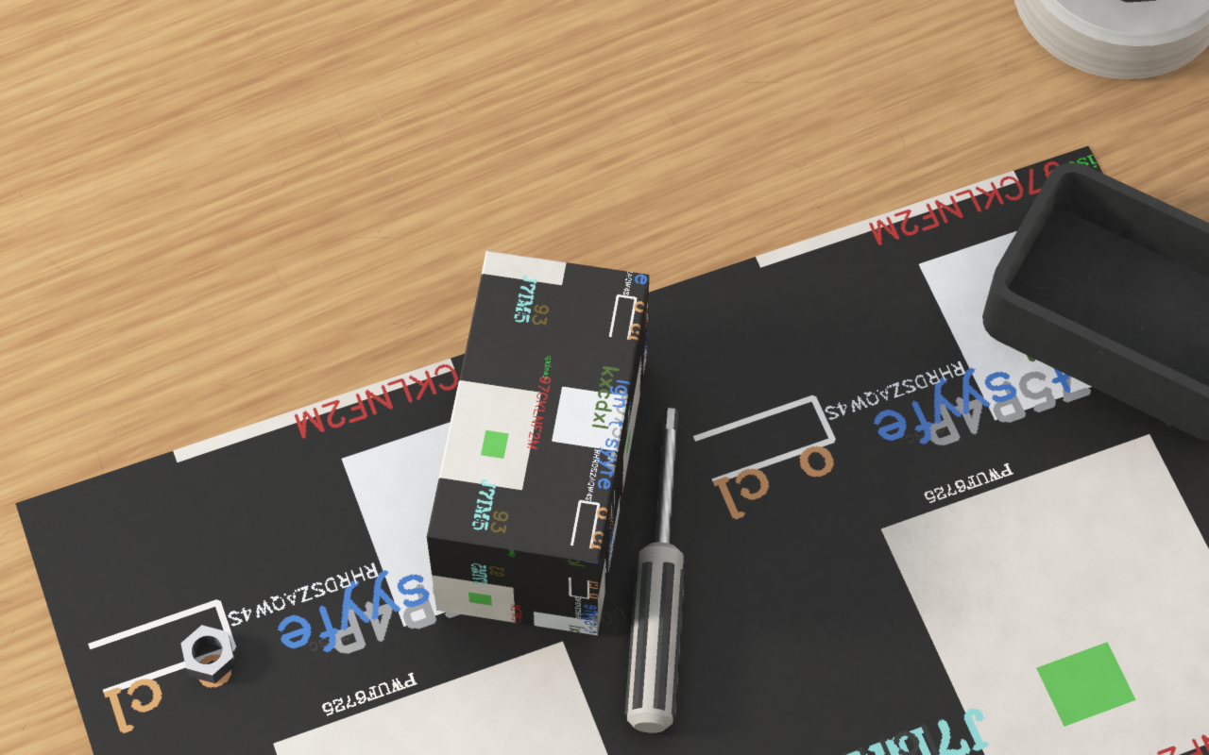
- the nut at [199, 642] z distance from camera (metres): 1.121
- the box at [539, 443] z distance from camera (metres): 1.082
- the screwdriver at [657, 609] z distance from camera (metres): 1.115
